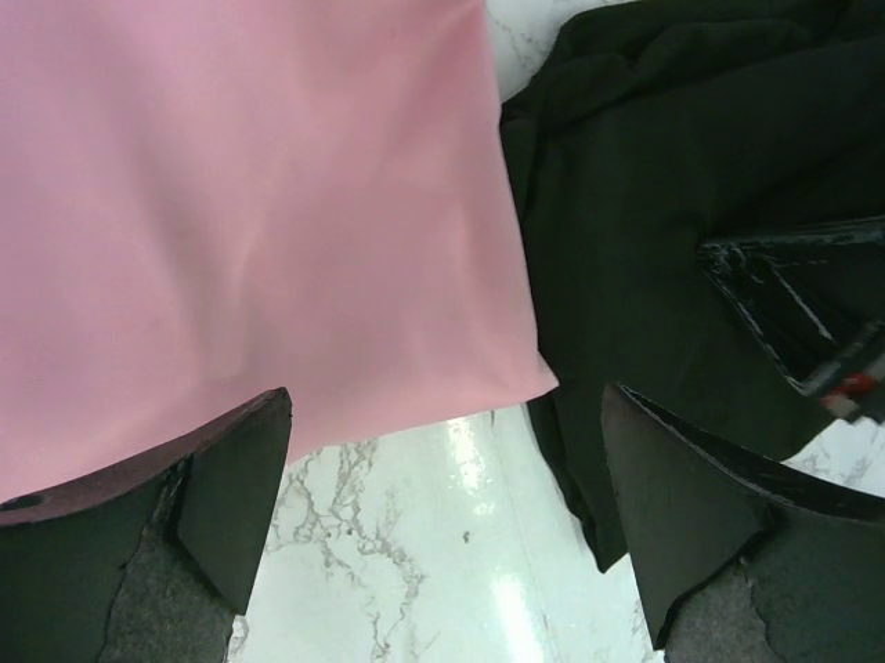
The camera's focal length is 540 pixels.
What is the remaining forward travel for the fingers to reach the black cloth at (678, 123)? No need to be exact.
5 in
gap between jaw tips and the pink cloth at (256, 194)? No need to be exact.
5 in
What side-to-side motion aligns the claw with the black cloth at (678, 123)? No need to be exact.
right by 4 in
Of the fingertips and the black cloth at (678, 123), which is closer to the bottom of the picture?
the fingertips
